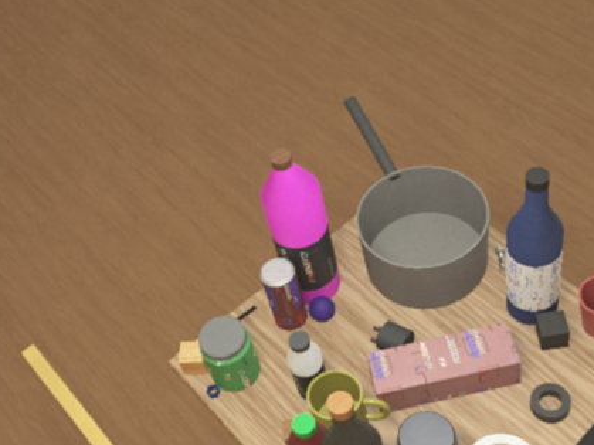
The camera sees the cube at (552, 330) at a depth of 1.43 metres.
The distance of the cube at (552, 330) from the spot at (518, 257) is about 0.14 metres.
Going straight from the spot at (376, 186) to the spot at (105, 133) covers 1.53 metres.
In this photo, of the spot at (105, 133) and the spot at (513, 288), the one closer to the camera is the spot at (513, 288).
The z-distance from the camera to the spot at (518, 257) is 1.37 metres.
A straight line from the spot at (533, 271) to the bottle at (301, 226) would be 0.33 metres long.
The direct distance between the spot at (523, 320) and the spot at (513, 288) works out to 0.08 metres.
